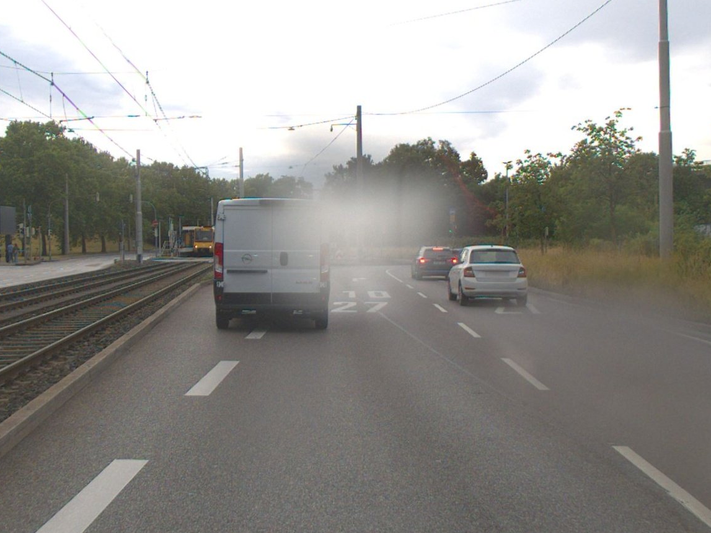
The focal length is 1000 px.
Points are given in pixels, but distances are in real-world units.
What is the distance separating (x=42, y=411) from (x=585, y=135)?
114 ft

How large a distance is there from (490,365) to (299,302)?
5.15 metres

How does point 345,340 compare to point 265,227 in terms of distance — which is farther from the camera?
point 265,227

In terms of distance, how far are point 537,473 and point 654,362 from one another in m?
6.45

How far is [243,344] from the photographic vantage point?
14.0 metres

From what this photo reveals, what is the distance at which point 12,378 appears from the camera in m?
11.0

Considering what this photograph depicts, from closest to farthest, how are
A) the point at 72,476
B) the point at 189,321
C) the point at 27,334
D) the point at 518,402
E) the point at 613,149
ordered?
the point at 72,476 < the point at 518,402 < the point at 27,334 < the point at 189,321 < the point at 613,149

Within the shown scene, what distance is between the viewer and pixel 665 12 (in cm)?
3644

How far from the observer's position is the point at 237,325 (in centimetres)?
1682

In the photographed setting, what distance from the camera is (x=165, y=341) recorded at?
14197 millimetres

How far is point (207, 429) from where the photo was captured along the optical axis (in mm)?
7759

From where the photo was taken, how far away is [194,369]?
449 inches

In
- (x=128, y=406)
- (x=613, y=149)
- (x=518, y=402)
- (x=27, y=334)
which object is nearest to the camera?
(x=128, y=406)

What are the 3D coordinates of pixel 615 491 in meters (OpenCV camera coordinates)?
(1.54, 1.27, 6.08)

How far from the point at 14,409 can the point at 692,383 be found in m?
6.30

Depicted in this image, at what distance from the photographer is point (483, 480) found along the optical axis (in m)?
6.27

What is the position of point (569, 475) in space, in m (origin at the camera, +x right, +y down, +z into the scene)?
(1.36, 1.26, 6.48)

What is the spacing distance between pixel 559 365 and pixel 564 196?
40192 millimetres

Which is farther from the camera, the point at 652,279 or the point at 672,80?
the point at 672,80

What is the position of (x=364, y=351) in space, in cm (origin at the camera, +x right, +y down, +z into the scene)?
(11, 107, 1337)

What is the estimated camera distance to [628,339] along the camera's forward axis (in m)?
15.4

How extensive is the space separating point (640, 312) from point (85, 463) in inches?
631

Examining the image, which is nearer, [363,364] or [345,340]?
[363,364]
